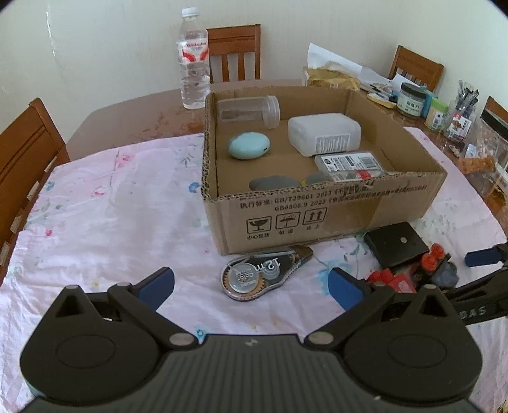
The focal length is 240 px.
If a robot planned a grasp for the white plastic container located at (323, 132) assuming it was the size of the box located at (246, 220), would it overestimate or underestimate the object's width?
(A) underestimate (B) overestimate
B
Which way, left or right, should the cloth located at (113, 215) be pushed, as seen from the camera, to bring it to the middle of the picture?
(A) right (B) left
A
In a top-bottom mirrored copy of this photo, which side shows the cloth located at (113, 215), right or left?
(A) left (B) right
A
